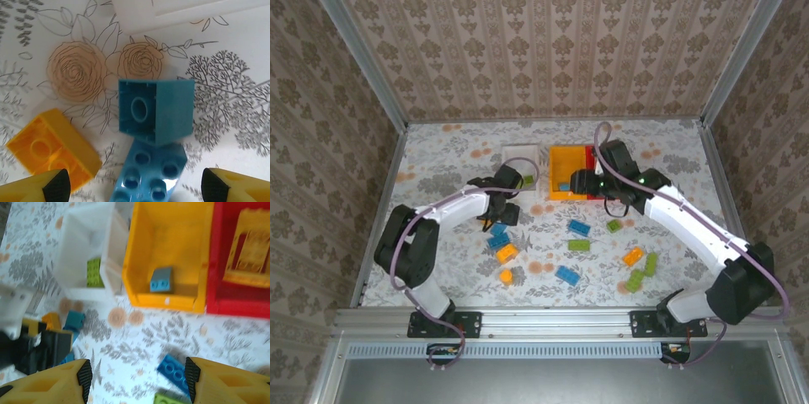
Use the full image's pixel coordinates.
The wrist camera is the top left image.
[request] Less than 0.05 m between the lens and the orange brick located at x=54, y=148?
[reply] Nope.
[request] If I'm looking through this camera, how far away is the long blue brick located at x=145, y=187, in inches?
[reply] Looks like 4 in.
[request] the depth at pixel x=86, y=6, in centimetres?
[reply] Depth: 12 cm.
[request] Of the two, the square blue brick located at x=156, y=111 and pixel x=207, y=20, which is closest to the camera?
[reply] The square blue brick located at x=156, y=111 is the nearer one.
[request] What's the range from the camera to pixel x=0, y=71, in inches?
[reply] It's about 5 in away.
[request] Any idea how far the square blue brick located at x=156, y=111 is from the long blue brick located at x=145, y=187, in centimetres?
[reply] Estimated: 5 cm.
